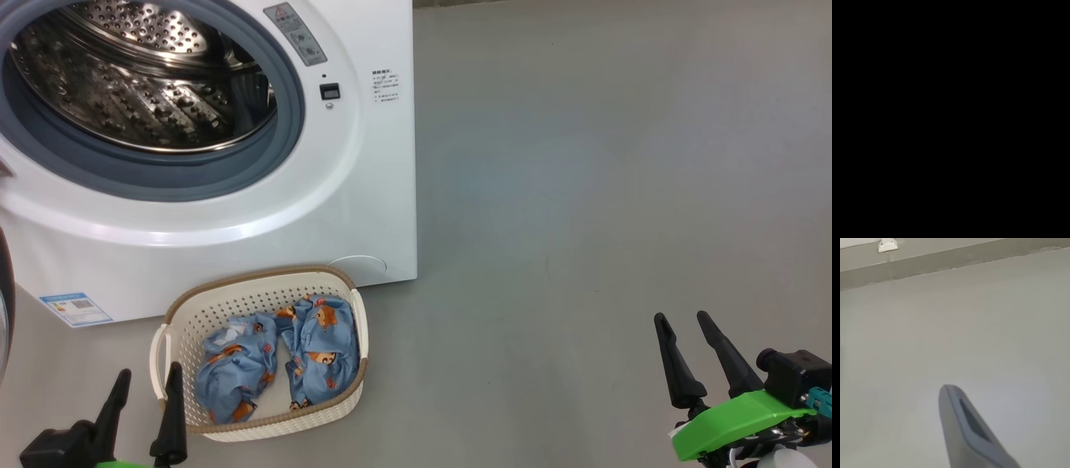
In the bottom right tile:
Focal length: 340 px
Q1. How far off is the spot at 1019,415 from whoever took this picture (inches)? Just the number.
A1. 27.0

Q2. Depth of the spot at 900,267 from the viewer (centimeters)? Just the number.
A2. 117.4

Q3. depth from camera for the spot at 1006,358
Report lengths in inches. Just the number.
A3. 32.1

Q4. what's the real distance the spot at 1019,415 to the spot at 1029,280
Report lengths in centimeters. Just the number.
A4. 53.2

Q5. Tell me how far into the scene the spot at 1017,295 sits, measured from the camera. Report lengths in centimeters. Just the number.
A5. 103.2

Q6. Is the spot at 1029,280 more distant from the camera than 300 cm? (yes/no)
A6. No

